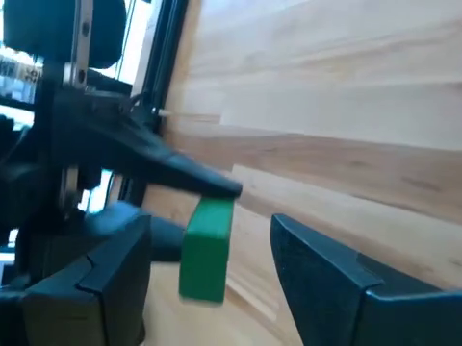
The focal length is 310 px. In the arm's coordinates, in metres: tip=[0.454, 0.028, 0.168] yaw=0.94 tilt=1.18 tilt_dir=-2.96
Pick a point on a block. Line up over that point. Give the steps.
Block: pixel (207, 248)
Where the gripper would land: (216, 227)
Gap right in the image: about 0.000 m
Gap up in the image: about -0.007 m
Image right, in the arm's axes = (cos(yaw), sin(yaw)) = (cos(0.94), sin(0.94)) = (0.590, 0.808)
Image up, in the arm's axes = (-sin(yaw), cos(yaw)) = (-0.808, 0.590)
Move = gap right * image right + gap up * image up = 0.000 * (0.590, 0.808) + (-0.007) * (-0.808, 0.590) = (0.006, -0.004) m
Target = tip + move = (0.454, 0.028) + (0.006, -0.004) = (0.460, 0.024) m
Length of the move = sqrt(0.006^2 + (-0.004)^2) = 0.007 m
Lined up to begin with (within 0.02 m)? 0.007 < 0.02, so yes
